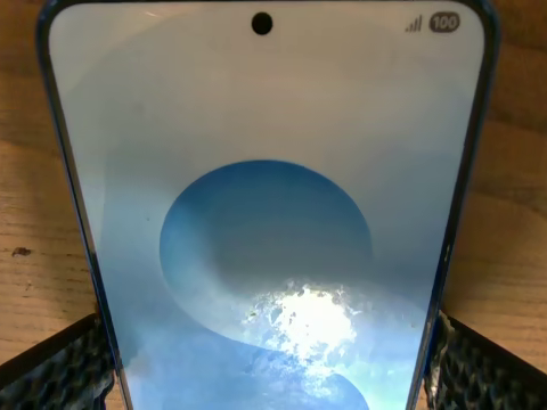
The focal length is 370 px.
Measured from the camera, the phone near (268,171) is 67 millimeters away.
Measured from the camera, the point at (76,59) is 61 millimeters away.
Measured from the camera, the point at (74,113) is 64 millimeters away.
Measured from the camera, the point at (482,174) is 77 millimeters away.
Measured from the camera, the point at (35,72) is 69 millimeters away.
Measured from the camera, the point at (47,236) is 83 millimeters away.
